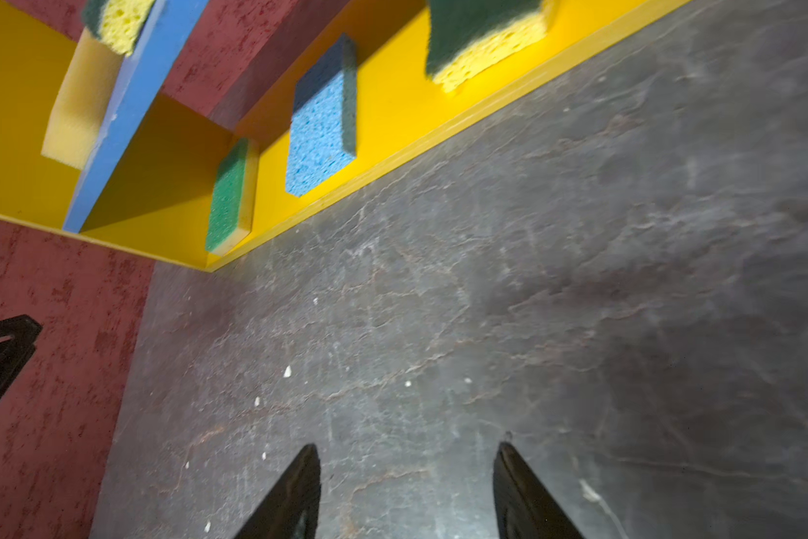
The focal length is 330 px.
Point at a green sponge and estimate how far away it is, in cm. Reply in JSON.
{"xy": [236, 177], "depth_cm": 35.8}
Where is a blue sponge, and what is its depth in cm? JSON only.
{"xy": [324, 98], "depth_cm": 27.9}
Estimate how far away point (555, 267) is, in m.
0.15
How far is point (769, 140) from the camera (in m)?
0.11
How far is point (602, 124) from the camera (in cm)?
15.2
